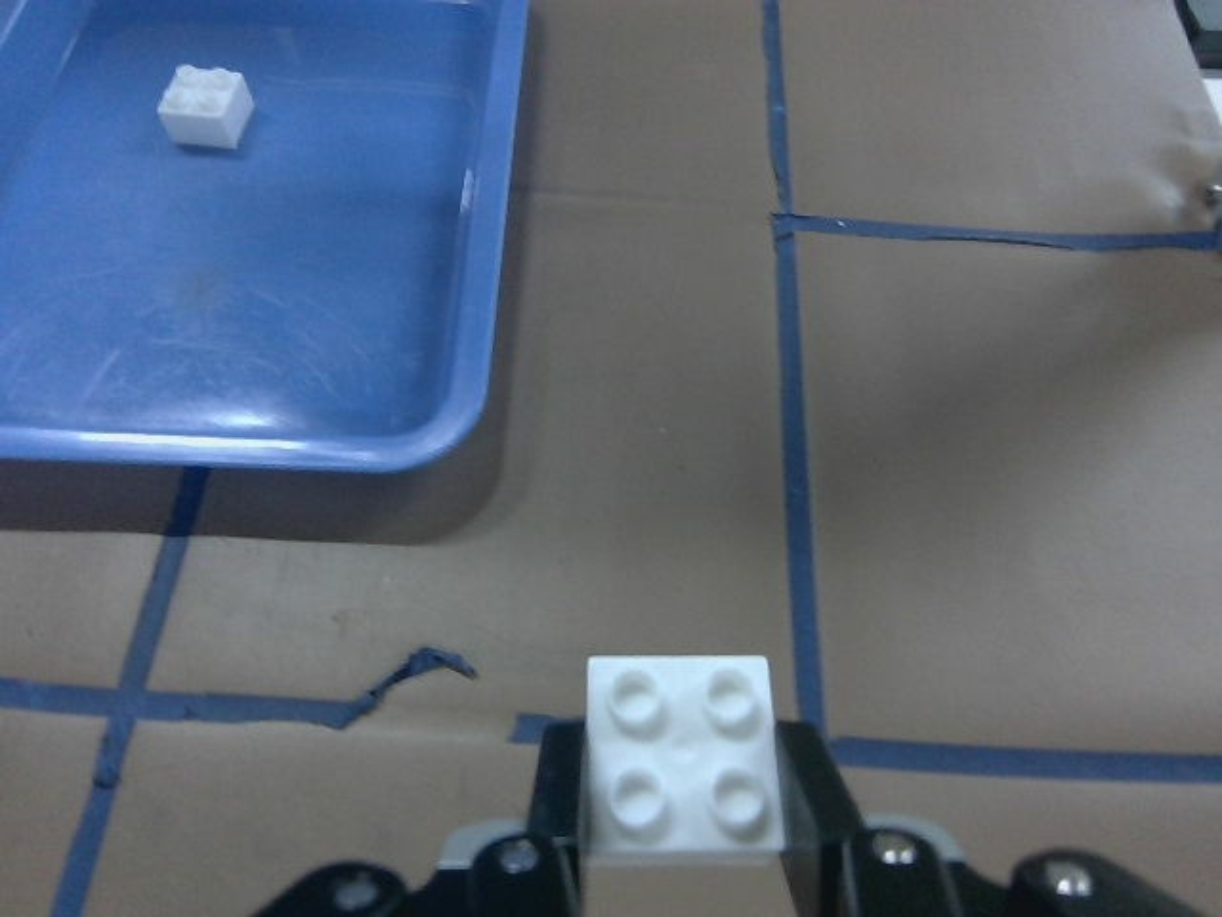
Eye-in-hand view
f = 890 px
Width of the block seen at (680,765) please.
I'd estimate 3.1 centimeters.
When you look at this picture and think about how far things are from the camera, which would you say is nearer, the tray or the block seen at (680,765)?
The nearer one is the block.
